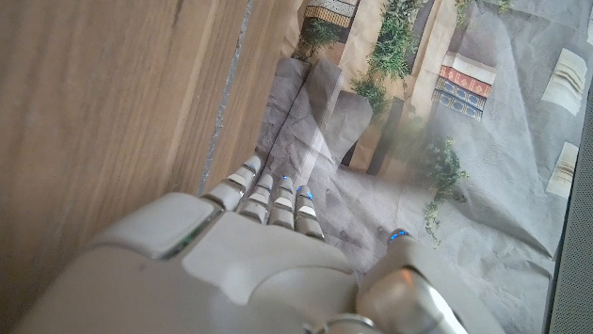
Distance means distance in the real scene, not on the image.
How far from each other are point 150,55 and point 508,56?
29.49 inches

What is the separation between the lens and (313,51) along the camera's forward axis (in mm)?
558

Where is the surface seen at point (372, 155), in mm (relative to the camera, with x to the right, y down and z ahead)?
(168, -22, 460)

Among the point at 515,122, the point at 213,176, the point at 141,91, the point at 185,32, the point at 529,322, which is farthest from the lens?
the point at 515,122

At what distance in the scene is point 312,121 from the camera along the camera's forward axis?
0.553 meters

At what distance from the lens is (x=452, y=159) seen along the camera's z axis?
1.465ft

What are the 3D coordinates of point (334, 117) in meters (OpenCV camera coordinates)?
(0.093, -0.111, 0.508)

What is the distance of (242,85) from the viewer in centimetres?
33.6

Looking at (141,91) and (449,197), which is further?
(449,197)

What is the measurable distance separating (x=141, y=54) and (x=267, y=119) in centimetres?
41.7

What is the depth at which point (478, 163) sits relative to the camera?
0.444 meters

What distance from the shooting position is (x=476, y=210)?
16.84 inches

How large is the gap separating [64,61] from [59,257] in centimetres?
9.5

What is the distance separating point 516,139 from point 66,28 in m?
0.690

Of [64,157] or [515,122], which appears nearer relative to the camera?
[64,157]

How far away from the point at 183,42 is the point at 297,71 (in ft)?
1.393

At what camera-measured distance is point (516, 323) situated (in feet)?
1.242

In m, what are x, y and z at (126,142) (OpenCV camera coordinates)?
(-0.113, -0.015, 0.142)

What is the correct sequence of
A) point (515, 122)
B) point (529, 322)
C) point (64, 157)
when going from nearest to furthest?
point (64, 157) → point (529, 322) → point (515, 122)

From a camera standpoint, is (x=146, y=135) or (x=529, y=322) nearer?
(x=146, y=135)

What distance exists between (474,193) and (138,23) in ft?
1.886

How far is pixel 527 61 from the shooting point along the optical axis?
1.699ft

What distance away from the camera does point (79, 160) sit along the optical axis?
11.4cm
